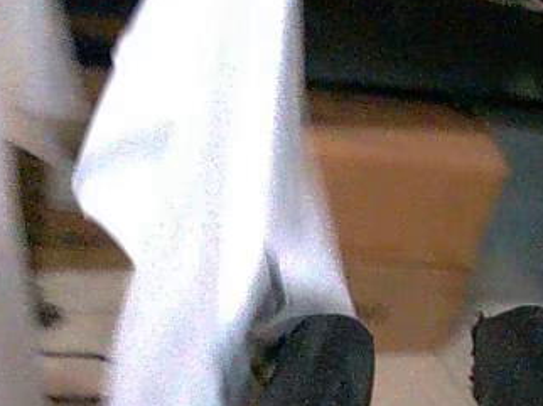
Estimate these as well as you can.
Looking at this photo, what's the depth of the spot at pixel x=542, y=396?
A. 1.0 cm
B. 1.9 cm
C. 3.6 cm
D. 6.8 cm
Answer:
D.
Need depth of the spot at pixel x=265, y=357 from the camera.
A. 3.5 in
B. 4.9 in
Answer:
A.
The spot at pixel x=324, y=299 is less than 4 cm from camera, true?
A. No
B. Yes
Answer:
A.
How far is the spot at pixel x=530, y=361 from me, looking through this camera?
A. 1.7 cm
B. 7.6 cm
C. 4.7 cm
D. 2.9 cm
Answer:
B.
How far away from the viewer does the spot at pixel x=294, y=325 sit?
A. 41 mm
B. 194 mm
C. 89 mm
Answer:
C.
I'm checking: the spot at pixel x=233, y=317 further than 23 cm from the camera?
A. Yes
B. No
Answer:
B.
